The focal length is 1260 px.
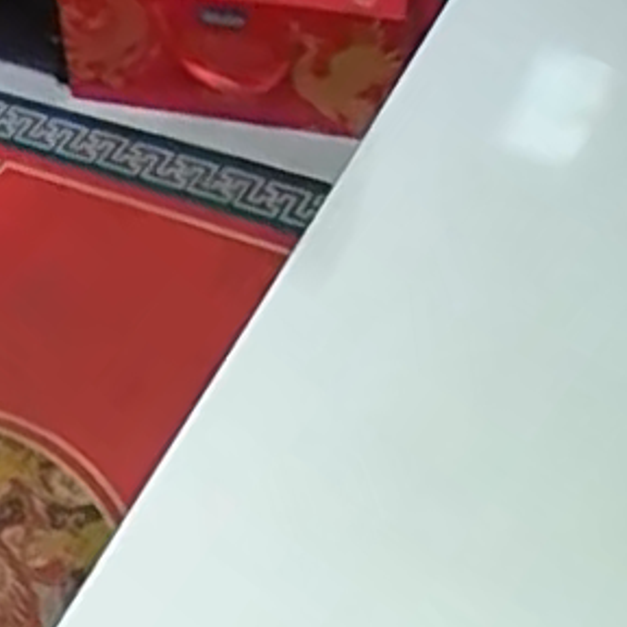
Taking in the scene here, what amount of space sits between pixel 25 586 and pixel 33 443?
0.186 m

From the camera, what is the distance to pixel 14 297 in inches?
75.83

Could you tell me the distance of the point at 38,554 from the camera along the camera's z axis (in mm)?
1510

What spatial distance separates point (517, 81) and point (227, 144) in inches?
23.61

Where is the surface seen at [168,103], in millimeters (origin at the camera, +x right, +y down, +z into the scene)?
(-232, -337, 2001)

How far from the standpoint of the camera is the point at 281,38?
6.169 ft

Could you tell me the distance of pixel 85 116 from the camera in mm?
2021

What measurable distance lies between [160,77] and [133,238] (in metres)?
0.266

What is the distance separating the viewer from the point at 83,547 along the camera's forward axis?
151.2 centimetres

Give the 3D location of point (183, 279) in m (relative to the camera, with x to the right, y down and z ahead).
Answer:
(-0.196, -0.050, 1.909)

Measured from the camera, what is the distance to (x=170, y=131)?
2019mm

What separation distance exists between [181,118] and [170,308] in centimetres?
32.2

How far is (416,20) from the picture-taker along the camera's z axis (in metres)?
1.840

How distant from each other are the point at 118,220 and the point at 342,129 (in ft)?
1.236

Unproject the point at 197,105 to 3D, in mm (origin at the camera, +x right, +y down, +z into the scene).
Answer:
(-184, -331, 1990)

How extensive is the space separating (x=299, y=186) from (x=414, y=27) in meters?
0.292

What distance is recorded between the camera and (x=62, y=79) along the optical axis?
6.676 feet

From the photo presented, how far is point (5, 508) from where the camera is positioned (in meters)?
1.555
